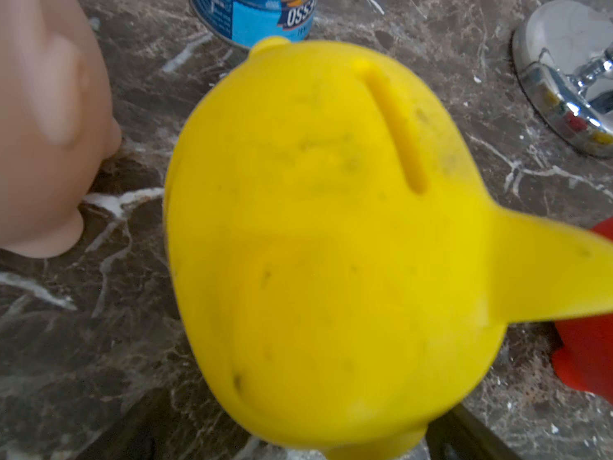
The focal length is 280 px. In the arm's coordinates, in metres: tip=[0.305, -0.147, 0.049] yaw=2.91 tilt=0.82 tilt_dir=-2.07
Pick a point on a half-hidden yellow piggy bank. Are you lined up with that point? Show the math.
Half-hidden yellow piggy bank: pixel (318, 207)
Spot straight below the gripper: (272, 386)
Gap right in the image: about -0.009 m (measured parallel to the ground, though from here the point appears right of the landing spot)
Gap up in the image: about 0.044 m
Image right, in the arm's axes = (cos(yaw), sin(yaw)) = (cos(2.91), sin(2.91)) = (-0.973, 0.230)
Image up, in the arm's axes = (-sin(yaw), cos(yaw)) = (-0.230, -0.973)
Move = gap right * image right + gap up * image up = -0.009 * (-0.973, 0.230) + 0.044 * (-0.230, -0.973) = (-0.001, -0.045) m
Goal = tip + move = (0.305, -0.147) + (-0.001, -0.045) = (0.304, -0.192) m
Length of the move = sqrt((-0.001)^2 + (-0.045)^2) = 0.045 m
Lined up (within 0.02 m)? 0.045 >= 0.02, so no
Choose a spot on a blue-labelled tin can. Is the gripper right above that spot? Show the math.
Blue-labelled tin can: pixel (244, 21)
Spot straight below the gripper: (272, 386)
Gap right in the image: about -0.024 m
Gap up in the image: about 0.184 m
Image right, in the arm's axes = (cos(yaw), sin(yaw)) = (cos(2.91), sin(2.91)) = (-0.973, 0.230)
Image up, in the arm's axes = (-sin(yaw), cos(yaw)) = (-0.230, -0.973)
Move = gap right * image right + gap up * image up = -0.024 * (-0.973, 0.230) + 0.184 * (-0.230, -0.973) = (-0.019, -0.185) m
Goal = tip + move = (0.305, -0.147) + (-0.019, -0.185) = (0.286, -0.332) m
Length of the move = sqrt((-0.019)^2 + (-0.185)^2) = 0.186 m
Lined up (within 0.02 m)? 0.186 >= 0.02, so no
